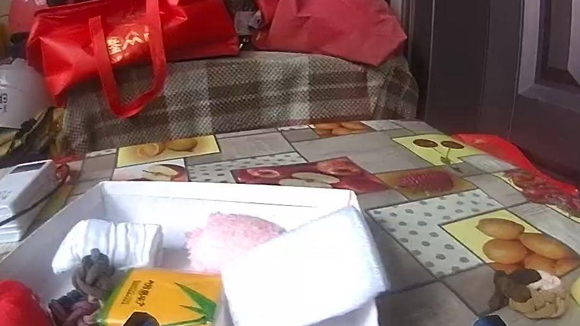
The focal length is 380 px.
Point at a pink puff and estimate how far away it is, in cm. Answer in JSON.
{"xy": [233, 236], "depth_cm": 24.9}
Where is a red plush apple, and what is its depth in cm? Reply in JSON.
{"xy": [4, 313], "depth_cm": 15.2}
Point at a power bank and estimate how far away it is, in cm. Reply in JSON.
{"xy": [10, 199], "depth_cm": 30.2}
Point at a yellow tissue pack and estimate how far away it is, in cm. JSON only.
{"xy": [165, 307], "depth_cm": 20.0}
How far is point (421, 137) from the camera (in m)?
0.62
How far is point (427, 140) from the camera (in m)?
0.60
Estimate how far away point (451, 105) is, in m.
0.86
